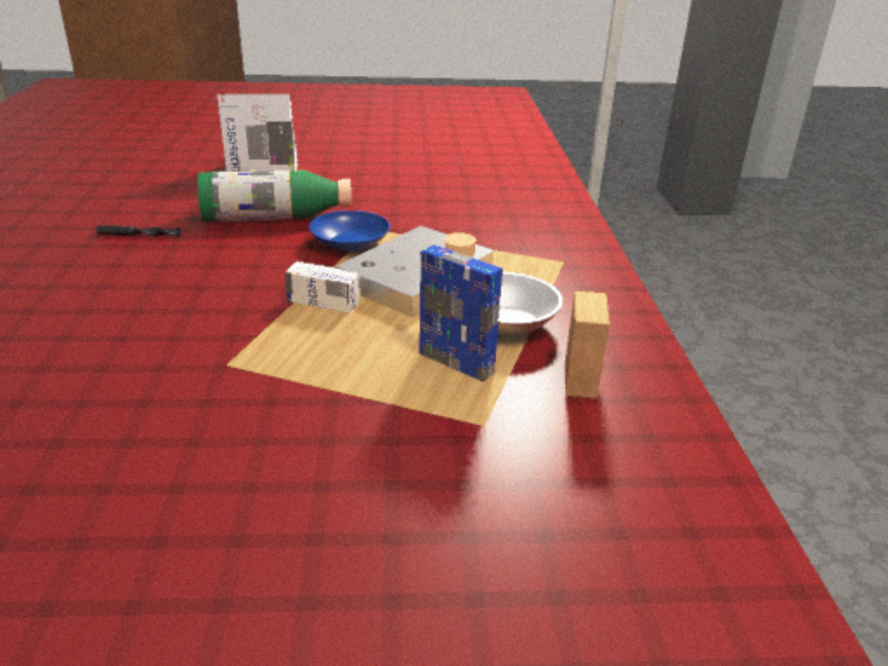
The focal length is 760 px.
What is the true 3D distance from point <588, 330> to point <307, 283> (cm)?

25.6 cm.

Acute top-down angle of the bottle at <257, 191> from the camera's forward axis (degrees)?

80 deg.

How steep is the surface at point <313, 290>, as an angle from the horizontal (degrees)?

90 deg.

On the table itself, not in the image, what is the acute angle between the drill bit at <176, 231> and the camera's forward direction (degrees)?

88 deg.

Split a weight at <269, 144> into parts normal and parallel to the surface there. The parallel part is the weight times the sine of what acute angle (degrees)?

90 deg.

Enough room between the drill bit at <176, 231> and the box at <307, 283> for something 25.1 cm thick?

No.

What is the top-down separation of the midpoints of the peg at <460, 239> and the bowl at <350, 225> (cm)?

12.4 cm.

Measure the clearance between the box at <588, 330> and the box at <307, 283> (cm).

19.1 cm.

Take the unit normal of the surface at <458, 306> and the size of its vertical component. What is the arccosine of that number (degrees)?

90 deg.

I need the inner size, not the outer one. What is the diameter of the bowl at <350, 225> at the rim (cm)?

7.9 cm.

